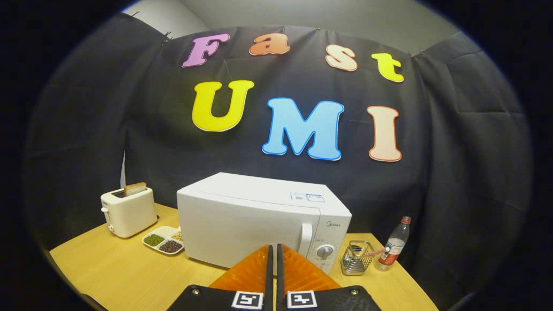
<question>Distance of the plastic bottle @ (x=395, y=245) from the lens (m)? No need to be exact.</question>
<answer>I'd say 0.35 meters.</answer>
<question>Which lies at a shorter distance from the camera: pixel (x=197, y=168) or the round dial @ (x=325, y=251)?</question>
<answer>The round dial @ (x=325, y=251), I think.</answer>
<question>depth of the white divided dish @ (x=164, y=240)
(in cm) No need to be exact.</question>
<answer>About 42 centimeters from the camera.</answer>
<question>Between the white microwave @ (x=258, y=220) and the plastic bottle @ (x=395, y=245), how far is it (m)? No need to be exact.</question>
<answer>They're about 0.40 meters apart.</answer>
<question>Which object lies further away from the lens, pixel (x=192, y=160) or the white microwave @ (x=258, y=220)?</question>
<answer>Pixel (x=192, y=160) is farther.</answer>
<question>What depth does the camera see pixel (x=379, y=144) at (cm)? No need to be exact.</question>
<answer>Around 69 centimeters.</answer>
